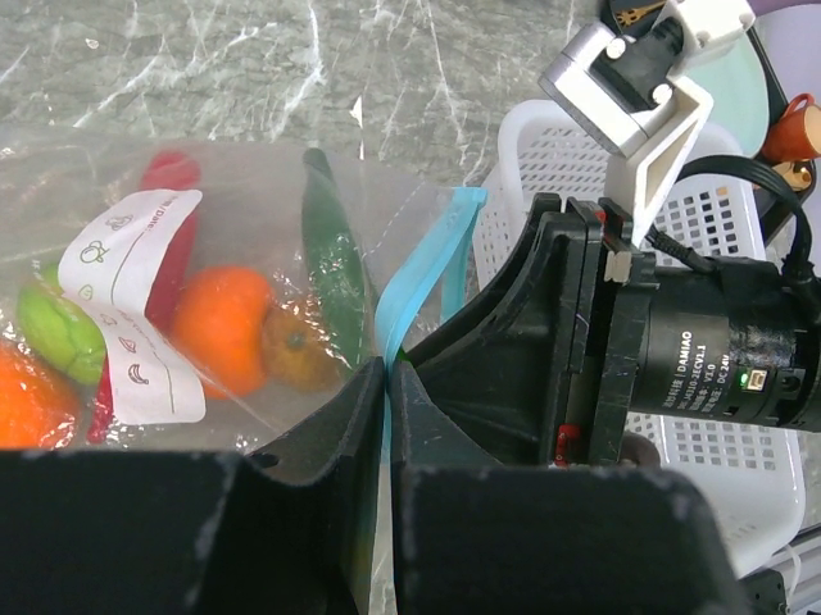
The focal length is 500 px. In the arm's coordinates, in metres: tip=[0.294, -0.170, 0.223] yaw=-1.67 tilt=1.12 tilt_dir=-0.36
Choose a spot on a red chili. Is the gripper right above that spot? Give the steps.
Red chili: at (172, 169)
Going straight down, the gripper lands at: (255, 386)
Error right in the image ≈ -0.063 m
Error up in the image ≈ 0.137 m
Image right, in the arm's axes = (cos(yaw), sin(yaw)) = (cos(-1.67), sin(-1.67)) = (-0.099, -0.995)
Image up, in the arm's axes = (-sin(yaw), cos(yaw)) = (0.995, -0.099)
Move = error right × image right + error up × image up = -0.063 × (-0.099, -0.995) + 0.137 × (0.995, -0.099) = (0.143, 0.049) m
New position = tip + move = (0.294, -0.170) + (0.143, 0.049) = (0.437, -0.121) m
Distance to move = √(0.143² + 0.049²) = 0.151 m
Lined up (within 0.02 m)? 0.151 ≥ 0.02, so no
